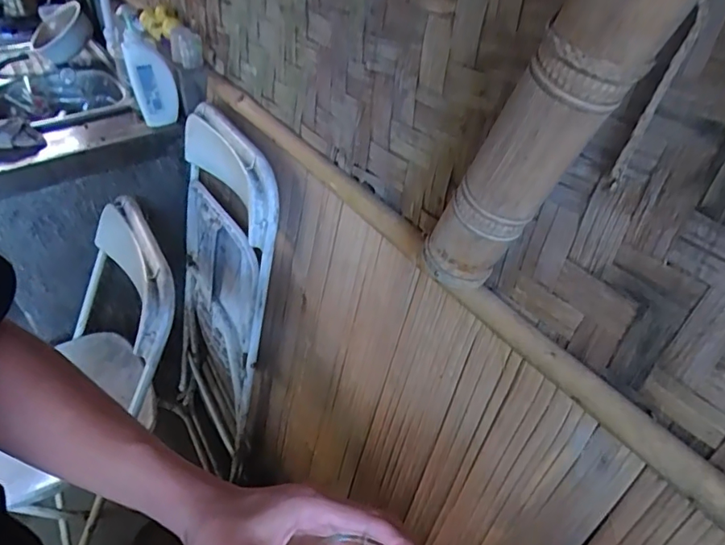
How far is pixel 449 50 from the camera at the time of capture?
0.574 metres

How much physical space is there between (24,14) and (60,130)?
4.630 feet

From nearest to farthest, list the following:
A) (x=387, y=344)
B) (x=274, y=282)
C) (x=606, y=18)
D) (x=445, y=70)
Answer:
1. (x=606, y=18)
2. (x=445, y=70)
3. (x=387, y=344)
4. (x=274, y=282)

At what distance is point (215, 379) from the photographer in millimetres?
1506

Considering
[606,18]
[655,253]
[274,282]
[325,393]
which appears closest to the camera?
[606,18]

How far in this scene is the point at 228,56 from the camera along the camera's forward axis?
113.2 cm

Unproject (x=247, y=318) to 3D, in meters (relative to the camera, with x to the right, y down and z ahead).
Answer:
(-0.237, 0.096, 1.079)

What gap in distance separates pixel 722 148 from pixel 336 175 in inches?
21.25

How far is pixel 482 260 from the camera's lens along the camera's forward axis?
0.535m

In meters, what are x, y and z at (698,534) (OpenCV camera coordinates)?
(0.288, 0.223, 0.447)

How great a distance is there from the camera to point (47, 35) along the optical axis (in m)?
1.668

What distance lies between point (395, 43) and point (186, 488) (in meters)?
0.547

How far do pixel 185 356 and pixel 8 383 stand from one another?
1195 millimetres

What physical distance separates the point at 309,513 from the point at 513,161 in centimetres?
31.1

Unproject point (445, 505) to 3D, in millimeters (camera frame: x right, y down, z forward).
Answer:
(115, 319, 717)

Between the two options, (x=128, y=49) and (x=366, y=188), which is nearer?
(x=366, y=188)

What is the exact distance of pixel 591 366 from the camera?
51.6 cm

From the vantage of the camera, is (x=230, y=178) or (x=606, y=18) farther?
(x=230, y=178)

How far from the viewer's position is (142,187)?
1.275 meters

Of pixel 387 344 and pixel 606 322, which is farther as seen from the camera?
pixel 387 344

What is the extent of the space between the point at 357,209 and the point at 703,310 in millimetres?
486

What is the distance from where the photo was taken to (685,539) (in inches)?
18.03

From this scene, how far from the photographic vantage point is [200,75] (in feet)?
3.924
